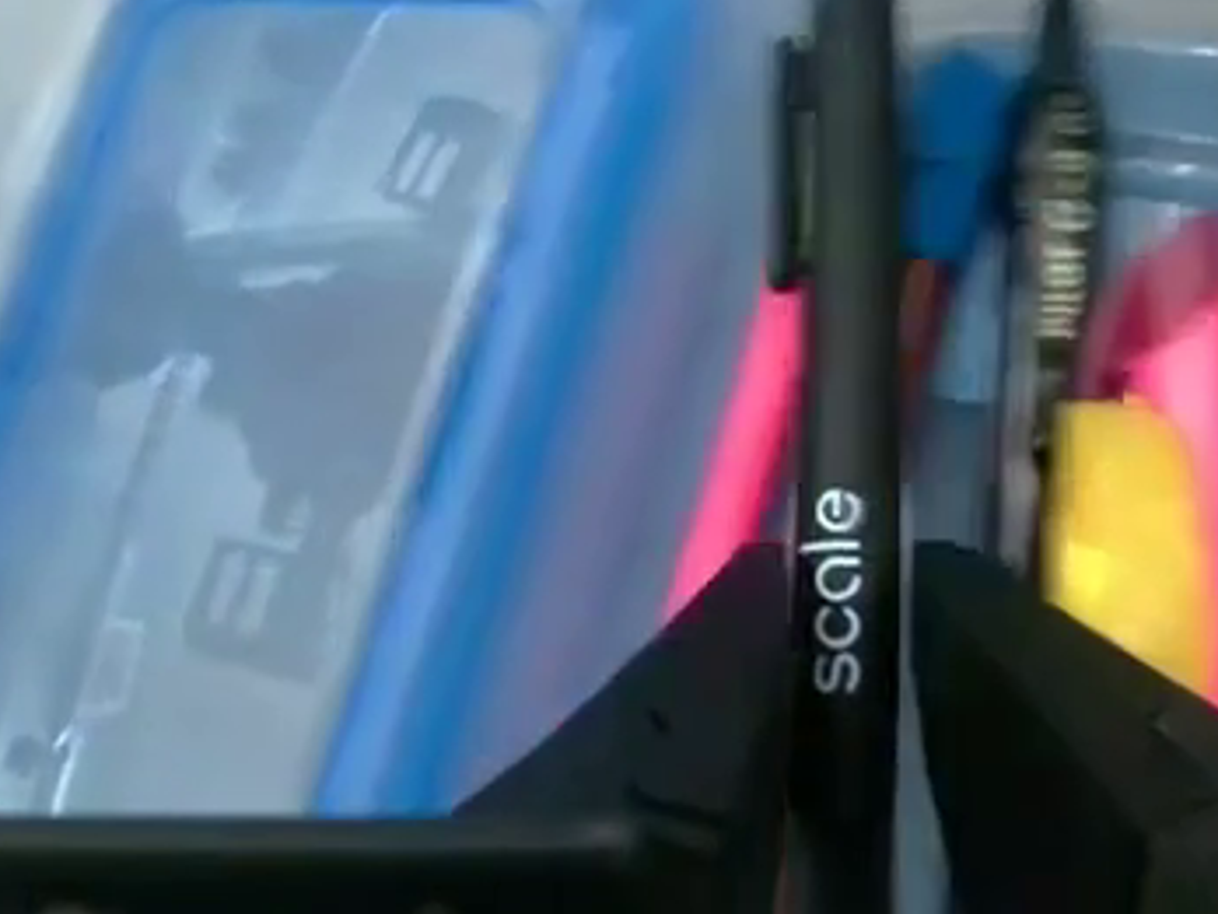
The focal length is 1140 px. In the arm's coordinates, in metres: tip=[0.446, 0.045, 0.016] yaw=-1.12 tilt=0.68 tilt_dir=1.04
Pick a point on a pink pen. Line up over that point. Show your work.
Pink pen: at (740, 495)
Spot straight below the gripper: (893, 586)
Error right in the image ~ -0.013 m
Error up in the image ~ 0.010 m
Image right, in the arm's axes = (cos(yaw), sin(yaw)) = (cos(-1.12), sin(-1.12)) = (0.436, -0.900)
Image up, in the arm's axes = (-sin(yaw), cos(yaw)) = (0.900, 0.436)
Move = error right * image right + error up * image up = -0.013 * (0.436, -0.900) + 0.010 * (0.900, 0.436) = (0.003, 0.016) m
Target = tip + move = (0.446, 0.045) + (0.003, 0.016) = (0.449, 0.061) m
Length of the move = sqrt(0.003**2 + 0.016**2) = 0.016 m
Lined up to begin with (within 0.02 m)? 0.016 < 0.02, so yes
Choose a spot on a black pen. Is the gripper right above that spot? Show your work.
Black pen: at (838, 421)
Spot straight below the gripper: (893, 586)
Error right in the image ~ 0.005 m (measured parallel to the ground, though from here the point appears left of the landing spot)
Error up in the image ~ 0.013 m
Image right, in the arm's axes = (cos(yaw), sin(yaw)) = (cos(-1.12), sin(-1.12)) = (0.436, -0.900)
Image up, in the arm's axes = (-sin(yaw), cos(yaw)) = (0.900, 0.436)
Move = error right * image right + error up * image up = 0.005 * (0.436, -0.900) + 0.013 * (0.900, 0.436) = (0.014, 0.001) m
Target = tip + move = (0.446, 0.045) + (0.014, 0.001) = (0.460, 0.046) m
Length of the move = sqrt(0.014**2 + 0.001**2) = 0.014 m
Lined up (within 0.02 m)? 0.014 < 0.02, so yes
